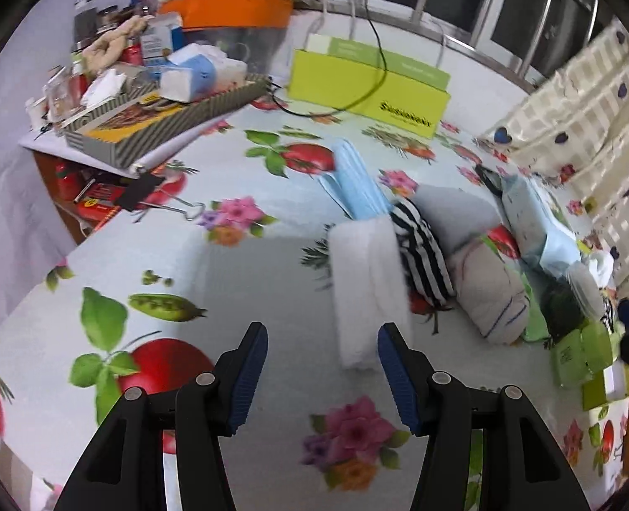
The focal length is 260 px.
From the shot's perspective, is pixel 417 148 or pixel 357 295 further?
pixel 417 148

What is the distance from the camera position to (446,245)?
162 millimetres

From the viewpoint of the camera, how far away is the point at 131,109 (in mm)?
323

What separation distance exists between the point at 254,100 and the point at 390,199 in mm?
291

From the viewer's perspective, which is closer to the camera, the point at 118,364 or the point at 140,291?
the point at 118,364

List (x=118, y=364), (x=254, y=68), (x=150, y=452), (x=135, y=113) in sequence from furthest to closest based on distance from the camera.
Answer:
1. (x=254, y=68)
2. (x=135, y=113)
3. (x=118, y=364)
4. (x=150, y=452)

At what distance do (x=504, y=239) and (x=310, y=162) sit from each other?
24.7 cm

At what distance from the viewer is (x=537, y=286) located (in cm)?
21.1

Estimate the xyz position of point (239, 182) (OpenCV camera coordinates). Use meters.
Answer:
(-0.068, -0.067, 0.222)

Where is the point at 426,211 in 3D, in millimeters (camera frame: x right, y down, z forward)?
(83, -33, 176)

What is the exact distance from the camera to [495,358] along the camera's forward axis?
15.0cm

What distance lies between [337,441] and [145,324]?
0.427 feet

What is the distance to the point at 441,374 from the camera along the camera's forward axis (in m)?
0.073

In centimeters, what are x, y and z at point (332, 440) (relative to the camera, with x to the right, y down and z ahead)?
(0.9, 9.6, 10.8)

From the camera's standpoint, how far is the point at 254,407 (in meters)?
0.114

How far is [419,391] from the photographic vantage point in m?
0.069

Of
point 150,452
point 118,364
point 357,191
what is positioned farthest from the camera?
point 357,191

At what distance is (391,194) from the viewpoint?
0.819 feet

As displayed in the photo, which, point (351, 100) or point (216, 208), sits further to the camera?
point (351, 100)

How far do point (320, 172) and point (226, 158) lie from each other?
99mm

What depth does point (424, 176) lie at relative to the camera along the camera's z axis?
0.294 metres

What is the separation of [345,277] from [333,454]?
0.103 meters

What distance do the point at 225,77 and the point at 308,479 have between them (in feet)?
1.668
